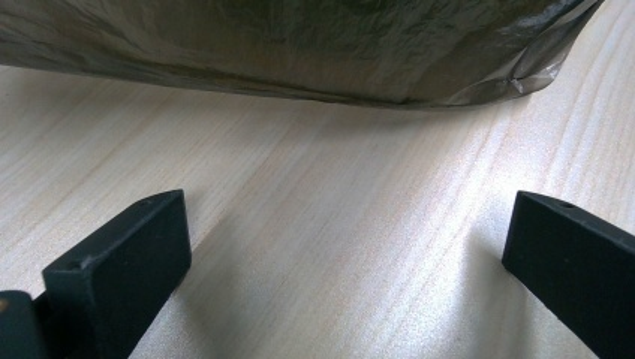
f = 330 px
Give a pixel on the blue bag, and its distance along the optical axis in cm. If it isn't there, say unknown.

unknown

Give a pixel on the black bin bag, and its distance along the optical axis in cm. If it isn't there, say unknown.

(300, 45), 9 centimetres

